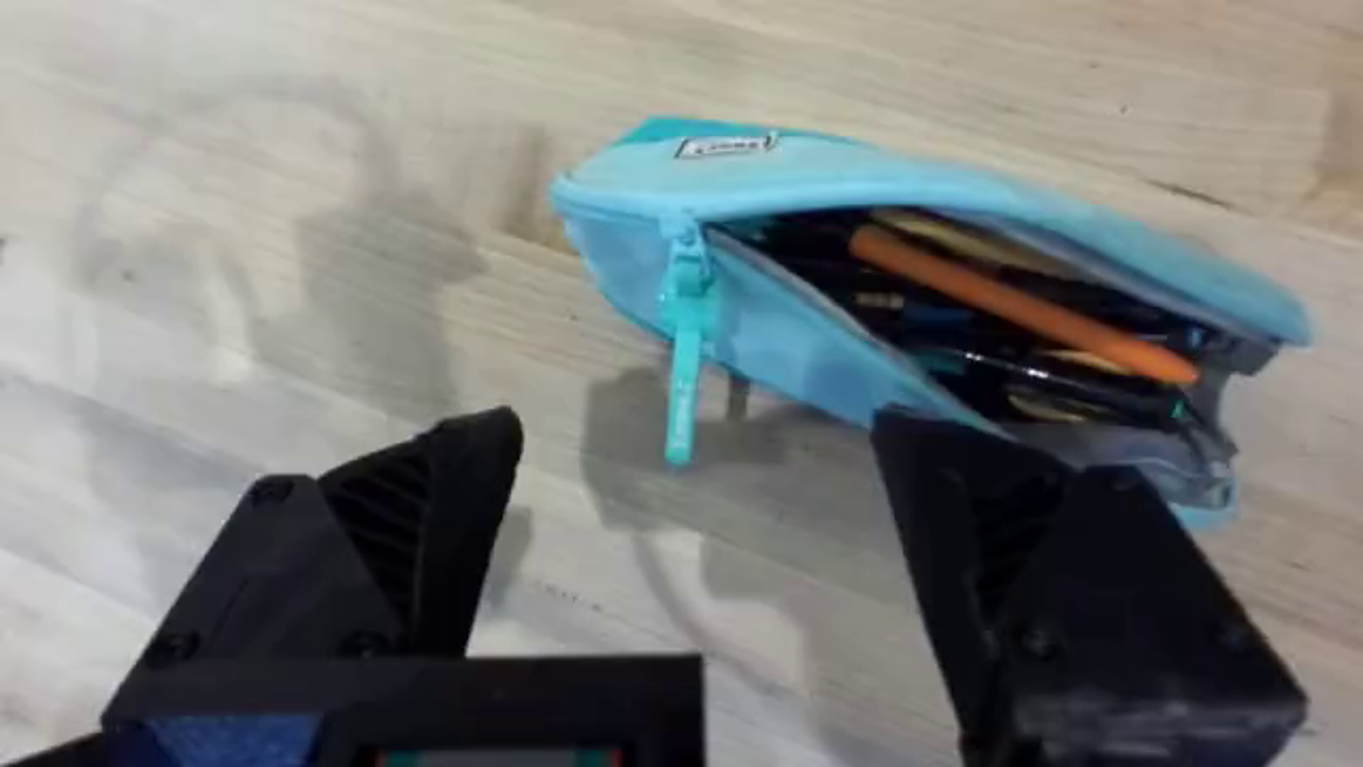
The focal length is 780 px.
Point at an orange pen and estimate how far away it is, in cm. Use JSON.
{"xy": [1023, 299], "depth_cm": 24.9}
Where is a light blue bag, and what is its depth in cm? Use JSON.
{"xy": [748, 162], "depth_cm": 24.2}
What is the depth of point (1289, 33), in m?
0.269
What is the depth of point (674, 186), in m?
0.225
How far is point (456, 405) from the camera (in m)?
0.338
